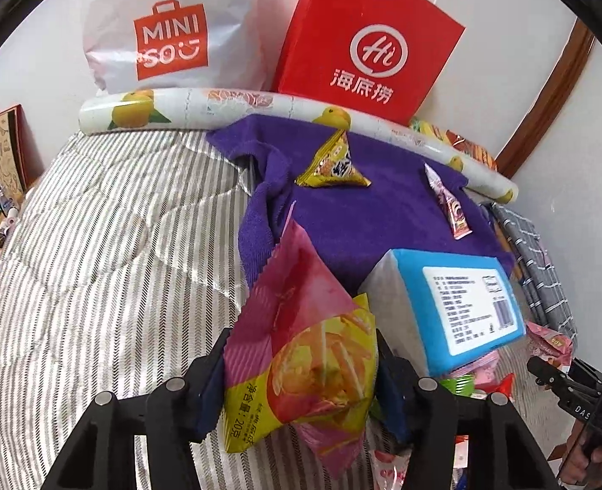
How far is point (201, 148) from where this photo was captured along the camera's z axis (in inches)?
10.63

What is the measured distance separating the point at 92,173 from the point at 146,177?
7.1 cm

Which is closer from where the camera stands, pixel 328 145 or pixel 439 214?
pixel 328 145

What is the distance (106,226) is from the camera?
17.6 centimetres

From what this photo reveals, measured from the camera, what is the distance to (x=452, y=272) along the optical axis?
17.1 cm

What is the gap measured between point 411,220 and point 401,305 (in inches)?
6.83

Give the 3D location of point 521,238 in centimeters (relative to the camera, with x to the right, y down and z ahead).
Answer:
(38.9, -2.3, 33.6)

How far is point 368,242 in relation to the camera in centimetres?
24.6

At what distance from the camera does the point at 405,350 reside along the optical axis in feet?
0.469

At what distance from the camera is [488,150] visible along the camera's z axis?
1.933 feet

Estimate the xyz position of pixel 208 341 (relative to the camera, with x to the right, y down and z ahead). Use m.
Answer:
(-0.060, 0.061, 0.151)

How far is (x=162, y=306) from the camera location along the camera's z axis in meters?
0.155

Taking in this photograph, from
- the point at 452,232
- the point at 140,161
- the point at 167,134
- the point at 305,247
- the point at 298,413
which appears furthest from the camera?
the point at 452,232

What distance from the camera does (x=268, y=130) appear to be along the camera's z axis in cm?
28.4

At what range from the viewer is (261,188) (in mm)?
195

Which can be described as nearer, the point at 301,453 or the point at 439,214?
the point at 301,453

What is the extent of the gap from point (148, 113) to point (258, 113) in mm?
134

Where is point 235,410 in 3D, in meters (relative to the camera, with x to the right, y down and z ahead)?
(-0.023, 0.057, 0.075)

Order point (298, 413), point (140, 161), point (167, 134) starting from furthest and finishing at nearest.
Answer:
point (167, 134), point (140, 161), point (298, 413)

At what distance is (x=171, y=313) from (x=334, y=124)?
285 mm

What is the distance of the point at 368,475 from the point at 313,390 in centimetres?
12.3

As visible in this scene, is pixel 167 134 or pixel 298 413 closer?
pixel 298 413

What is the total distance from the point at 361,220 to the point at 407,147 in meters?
0.183
